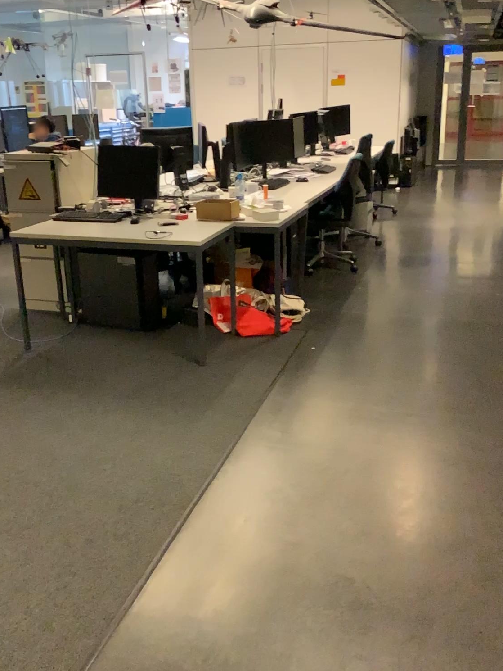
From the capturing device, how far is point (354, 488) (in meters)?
2.83

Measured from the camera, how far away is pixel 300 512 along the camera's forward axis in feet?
8.79

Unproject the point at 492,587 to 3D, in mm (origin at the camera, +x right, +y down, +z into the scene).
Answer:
(745, 775, 2263)

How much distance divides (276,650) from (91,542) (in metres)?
0.80

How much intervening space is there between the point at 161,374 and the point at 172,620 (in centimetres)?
195

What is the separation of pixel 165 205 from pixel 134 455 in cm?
225

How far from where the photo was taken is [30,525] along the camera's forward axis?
2604mm

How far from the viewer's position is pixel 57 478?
292 cm

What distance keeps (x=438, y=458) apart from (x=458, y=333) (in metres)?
1.58

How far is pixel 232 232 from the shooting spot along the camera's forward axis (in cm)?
446

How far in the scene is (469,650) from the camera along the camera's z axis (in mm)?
2023

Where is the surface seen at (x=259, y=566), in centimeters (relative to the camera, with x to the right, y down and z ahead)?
(3, 76, 238)

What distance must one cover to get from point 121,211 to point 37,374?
4.34 feet

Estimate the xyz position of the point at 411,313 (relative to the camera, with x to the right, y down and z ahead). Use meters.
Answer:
(1.08, -0.15, 4.87)

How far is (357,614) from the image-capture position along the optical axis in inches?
85.3

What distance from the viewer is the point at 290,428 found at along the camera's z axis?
3.33 meters

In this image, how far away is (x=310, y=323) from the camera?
4.75m
